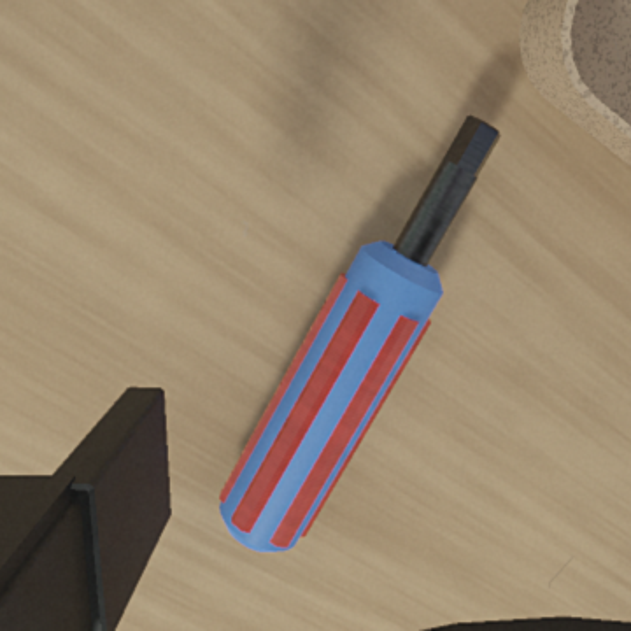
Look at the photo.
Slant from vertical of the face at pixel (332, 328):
22°
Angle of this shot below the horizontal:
70°
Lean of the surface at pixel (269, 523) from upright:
83°
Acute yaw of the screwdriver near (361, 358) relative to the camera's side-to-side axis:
62°
